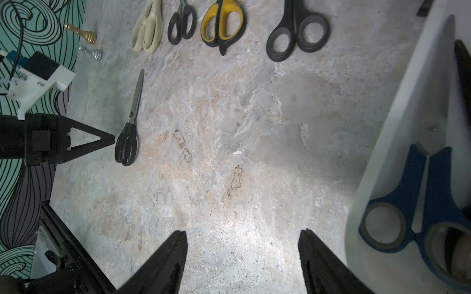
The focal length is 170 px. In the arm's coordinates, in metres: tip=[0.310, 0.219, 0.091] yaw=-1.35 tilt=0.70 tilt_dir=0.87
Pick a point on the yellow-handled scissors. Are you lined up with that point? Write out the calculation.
Yellow-handled scissors: pixel (221, 11)
Spot straight below the gripper: (278, 203)
Error right in the picture ≈ -0.067 m
Error up in the picture ≈ 0.219 m
Picture right, in the arm's axes = (cos(yaw), sin(yaw)) = (cos(-1.35), sin(-1.35)) = (0.219, -0.976)
Picture up, in the arm's axes = (-sin(yaw), cos(yaw)) = (0.976, 0.219)
Move = error right · picture right + error up · picture up = -0.067 · (0.219, -0.976) + 0.219 · (0.976, 0.219) = (0.199, 0.113) m
New position = tip + move = (0.310, 0.219) + (0.199, 0.113) = (0.509, 0.332) m
Length of the move = √(0.199² + 0.113²) = 0.229 m
Lined up (within 0.02 m)? 0.229 ≥ 0.02, so no
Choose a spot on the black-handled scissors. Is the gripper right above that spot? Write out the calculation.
Black-handled scissors: pixel (305, 17)
Spot straight below the gripper: (278, 203)
Error right in the picture ≈ 0.032 m
Error up in the picture ≈ 0.177 m
Picture right, in the arm's axes = (cos(yaw), sin(yaw)) = (cos(-1.35), sin(-1.35)) = (0.219, -0.976)
Picture up, in the arm's axes = (-sin(yaw), cos(yaw)) = (0.976, 0.219)
Move = error right · picture right + error up · picture up = 0.032 · (0.219, -0.976) + 0.177 · (0.976, 0.219) = (0.180, 0.008) m
New position = tip + move = (0.310, 0.219) + (0.180, 0.008) = (0.490, 0.227) m
Length of the move = √(0.180² + 0.008²) = 0.180 m
Lined up (within 0.02 m)? 0.180 ≥ 0.02, so no
